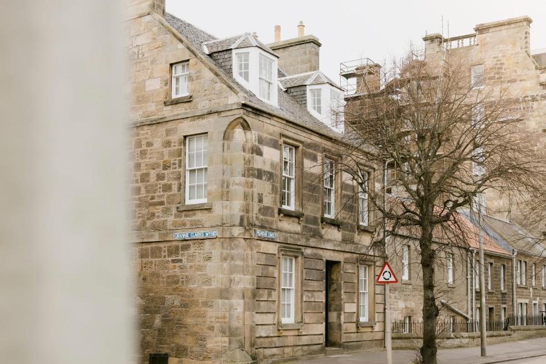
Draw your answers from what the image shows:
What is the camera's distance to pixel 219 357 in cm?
1882

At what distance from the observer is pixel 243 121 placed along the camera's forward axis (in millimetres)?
20100

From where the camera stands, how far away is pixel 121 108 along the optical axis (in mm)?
613

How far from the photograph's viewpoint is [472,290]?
38.8 m

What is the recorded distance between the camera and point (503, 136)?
20.9 metres

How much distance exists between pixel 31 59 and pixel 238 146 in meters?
19.5

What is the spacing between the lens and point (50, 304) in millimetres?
571

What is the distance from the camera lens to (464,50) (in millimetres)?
51916

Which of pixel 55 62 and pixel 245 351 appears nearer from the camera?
pixel 55 62

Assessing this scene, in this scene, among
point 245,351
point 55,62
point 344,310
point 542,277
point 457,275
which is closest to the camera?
point 55,62

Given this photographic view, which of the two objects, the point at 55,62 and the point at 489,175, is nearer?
the point at 55,62

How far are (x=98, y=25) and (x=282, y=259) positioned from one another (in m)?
20.9

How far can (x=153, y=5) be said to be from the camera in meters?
22.3

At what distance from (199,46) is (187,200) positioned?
6.10 metres

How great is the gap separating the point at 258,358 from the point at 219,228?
12.8 ft

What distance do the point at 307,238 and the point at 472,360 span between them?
289 inches

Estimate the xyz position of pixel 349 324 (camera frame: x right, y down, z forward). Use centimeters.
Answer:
(284, 532, 2494)

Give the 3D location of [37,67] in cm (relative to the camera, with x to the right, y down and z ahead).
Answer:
(-21, -10, 58)

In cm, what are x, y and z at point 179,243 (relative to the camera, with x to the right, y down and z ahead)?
(-286, 188, 2053)

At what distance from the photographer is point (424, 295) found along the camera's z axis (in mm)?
20898

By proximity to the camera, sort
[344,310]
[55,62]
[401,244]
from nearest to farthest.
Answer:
[55,62]
[344,310]
[401,244]

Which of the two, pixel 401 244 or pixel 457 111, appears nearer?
pixel 457 111

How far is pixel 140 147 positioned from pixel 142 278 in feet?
14.2
